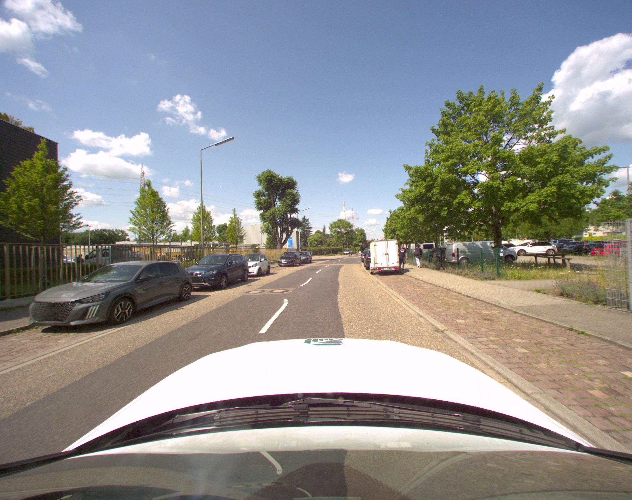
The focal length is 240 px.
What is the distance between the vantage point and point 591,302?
18.8 ft

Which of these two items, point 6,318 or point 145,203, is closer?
point 6,318

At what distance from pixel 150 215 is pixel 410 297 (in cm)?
1436

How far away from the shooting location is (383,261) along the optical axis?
45.4ft

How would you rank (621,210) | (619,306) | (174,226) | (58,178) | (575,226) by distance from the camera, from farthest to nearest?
(575,226) > (621,210) > (174,226) > (58,178) > (619,306)

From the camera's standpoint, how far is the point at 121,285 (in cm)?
584

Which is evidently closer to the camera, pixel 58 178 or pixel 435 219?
pixel 58 178

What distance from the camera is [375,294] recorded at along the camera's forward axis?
8225 millimetres

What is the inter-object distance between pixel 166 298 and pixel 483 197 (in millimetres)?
14016

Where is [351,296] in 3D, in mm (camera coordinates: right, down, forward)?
(1029, 1566, 7770)

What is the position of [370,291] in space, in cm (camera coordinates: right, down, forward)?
(185, 157, 881)

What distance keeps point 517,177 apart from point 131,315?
48.3 feet

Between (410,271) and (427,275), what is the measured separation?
2131 millimetres

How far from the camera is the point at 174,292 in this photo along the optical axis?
25.2ft

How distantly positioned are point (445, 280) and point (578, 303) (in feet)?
15.8

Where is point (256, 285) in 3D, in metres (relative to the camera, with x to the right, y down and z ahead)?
(-3.15, 1.76, 11.60)

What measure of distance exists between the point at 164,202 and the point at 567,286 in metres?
18.3

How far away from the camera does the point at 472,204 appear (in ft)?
38.5

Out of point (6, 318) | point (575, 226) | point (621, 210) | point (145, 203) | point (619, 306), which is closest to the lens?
point (619, 306)

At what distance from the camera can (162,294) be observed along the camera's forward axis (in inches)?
279

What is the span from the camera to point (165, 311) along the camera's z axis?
676 cm

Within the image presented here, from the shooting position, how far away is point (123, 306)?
5782 millimetres
